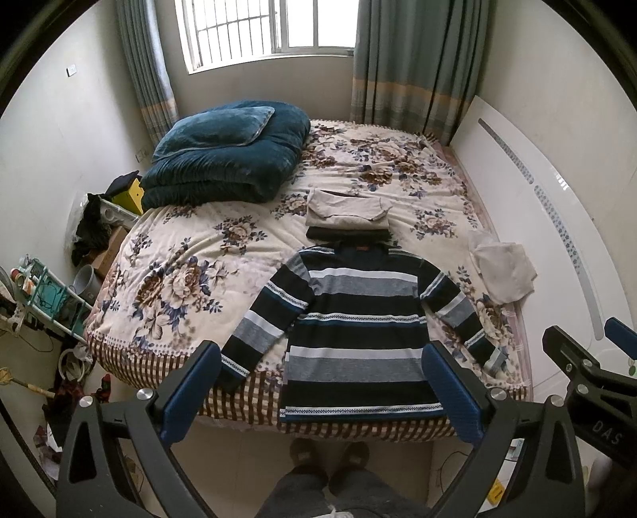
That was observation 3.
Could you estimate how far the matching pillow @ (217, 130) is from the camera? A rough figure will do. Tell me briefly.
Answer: Approximately 1.02m.
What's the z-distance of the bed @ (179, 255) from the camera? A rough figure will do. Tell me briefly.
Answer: About 0.88m.
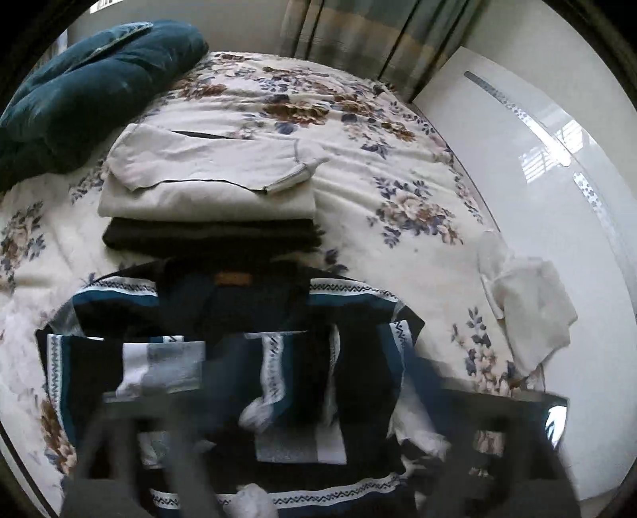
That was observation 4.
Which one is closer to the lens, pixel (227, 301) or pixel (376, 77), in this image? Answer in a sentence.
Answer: That's pixel (227, 301).
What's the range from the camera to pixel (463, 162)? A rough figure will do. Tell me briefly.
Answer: Approximately 0.82m.
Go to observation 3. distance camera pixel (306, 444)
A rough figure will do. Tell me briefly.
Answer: Depth: 0.91m.
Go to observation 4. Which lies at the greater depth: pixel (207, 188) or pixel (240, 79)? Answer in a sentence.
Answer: Pixel (240, 79) is the farther one.
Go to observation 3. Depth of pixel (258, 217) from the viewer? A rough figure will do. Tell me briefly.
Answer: Looks like 1.01m.
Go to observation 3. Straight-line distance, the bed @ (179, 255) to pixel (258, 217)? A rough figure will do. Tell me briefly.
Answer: About 0.38m, straight-line.
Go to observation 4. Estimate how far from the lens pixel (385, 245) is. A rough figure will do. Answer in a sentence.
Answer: The camera is 0.46m from pixel (385, 245).
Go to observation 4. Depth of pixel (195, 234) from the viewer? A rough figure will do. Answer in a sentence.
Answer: I'd estimate 0.29m.
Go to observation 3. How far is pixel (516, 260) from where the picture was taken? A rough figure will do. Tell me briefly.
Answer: Around 0.85m.
